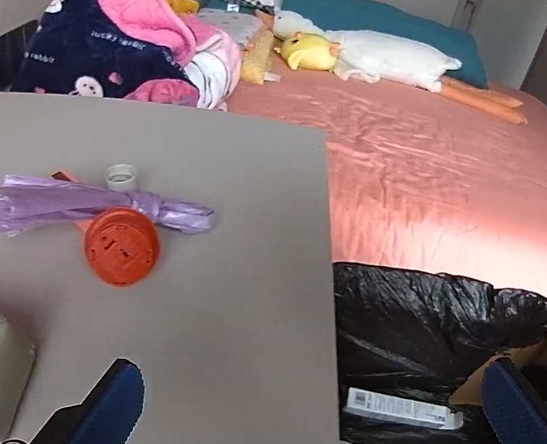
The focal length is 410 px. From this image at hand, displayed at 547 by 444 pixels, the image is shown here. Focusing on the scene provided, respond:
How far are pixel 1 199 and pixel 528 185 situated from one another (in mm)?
1289

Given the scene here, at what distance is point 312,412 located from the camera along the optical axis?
0.192 metres

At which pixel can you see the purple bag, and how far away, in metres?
[85,210], 0.224 metres

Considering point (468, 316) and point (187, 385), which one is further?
point (468, 316)

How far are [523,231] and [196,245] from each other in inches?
36.01

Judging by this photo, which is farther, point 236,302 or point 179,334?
point 236,302

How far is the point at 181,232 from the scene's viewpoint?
277mm

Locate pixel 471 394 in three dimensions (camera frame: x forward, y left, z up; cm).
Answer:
(50.0, -27.7, -24.1)

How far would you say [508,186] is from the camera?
3.466 ft

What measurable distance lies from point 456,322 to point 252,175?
27.4 cm

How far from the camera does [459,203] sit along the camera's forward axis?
0.936 m

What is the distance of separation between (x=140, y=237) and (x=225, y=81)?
75.7 centimetres

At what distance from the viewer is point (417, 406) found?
47.9 centimetres

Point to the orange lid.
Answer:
(122, 247)

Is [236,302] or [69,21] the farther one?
[69,21]

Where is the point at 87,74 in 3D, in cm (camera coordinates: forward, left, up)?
(51.8, 26.4, 21.0)

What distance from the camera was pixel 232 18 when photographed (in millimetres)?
1494

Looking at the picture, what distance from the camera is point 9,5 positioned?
1.553 ft

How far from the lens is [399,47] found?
4.872ft
